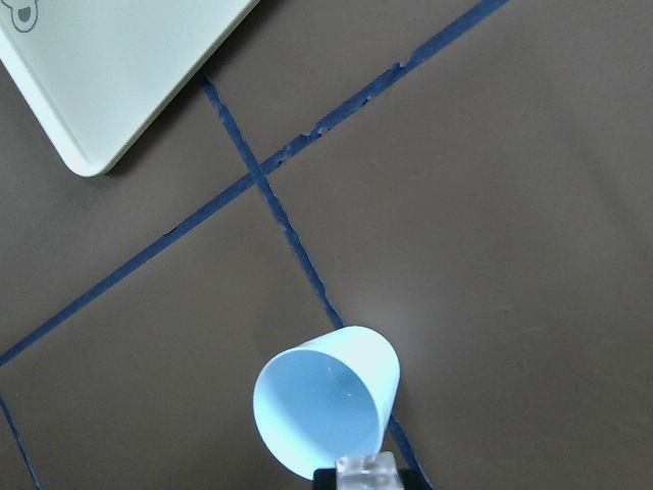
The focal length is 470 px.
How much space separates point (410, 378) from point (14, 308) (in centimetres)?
40.1

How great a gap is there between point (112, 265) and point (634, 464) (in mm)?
411

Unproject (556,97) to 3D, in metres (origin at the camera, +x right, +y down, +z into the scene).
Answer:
(0.132, -0.084, 0.271)

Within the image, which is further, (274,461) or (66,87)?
(66,87)

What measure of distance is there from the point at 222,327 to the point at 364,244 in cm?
13.9

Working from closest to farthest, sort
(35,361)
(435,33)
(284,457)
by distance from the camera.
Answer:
(284,457) → (435,33) → (35,361)

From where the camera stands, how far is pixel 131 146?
1.293ft

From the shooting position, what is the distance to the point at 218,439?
391mm

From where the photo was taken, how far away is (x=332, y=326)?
0.34 meters

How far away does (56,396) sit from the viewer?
46.3cm

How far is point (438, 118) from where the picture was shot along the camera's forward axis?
0.30 metres

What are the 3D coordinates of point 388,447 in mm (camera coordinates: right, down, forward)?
(43, 144, 334)

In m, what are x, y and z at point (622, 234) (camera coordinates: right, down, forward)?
(0.166, -0.005, 0.265)

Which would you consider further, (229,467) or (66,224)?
(66,224)

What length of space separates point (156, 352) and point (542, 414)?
30.4 centimetres

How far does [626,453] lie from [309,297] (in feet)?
0.72

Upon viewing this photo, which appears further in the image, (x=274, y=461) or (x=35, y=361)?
(x=35, y=361)

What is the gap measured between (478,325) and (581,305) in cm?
6.0

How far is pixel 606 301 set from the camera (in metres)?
0.27

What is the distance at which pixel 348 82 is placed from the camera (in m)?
0.32

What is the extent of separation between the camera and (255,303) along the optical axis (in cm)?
36.4

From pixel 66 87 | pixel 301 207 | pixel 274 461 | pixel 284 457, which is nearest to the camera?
pixel 284 457

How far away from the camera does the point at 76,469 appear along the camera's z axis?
0.46m
